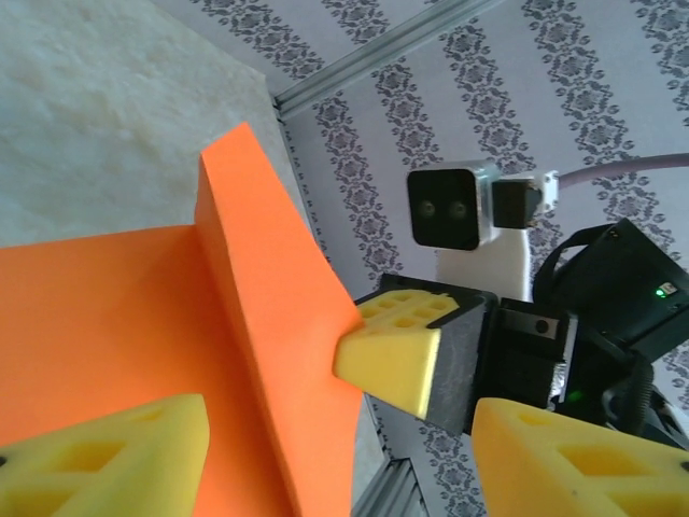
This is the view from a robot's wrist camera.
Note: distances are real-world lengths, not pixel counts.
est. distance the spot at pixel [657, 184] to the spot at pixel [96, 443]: 30.5 inches
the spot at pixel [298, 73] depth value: 31.3 inches
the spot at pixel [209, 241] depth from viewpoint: 5.5 inches
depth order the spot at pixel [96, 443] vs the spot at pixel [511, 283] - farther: The spot at pixel [511, 283]
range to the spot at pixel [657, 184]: 24.7 inches
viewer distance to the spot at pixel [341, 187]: 32.6 inches
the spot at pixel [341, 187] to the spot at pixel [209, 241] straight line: 27.7 inches
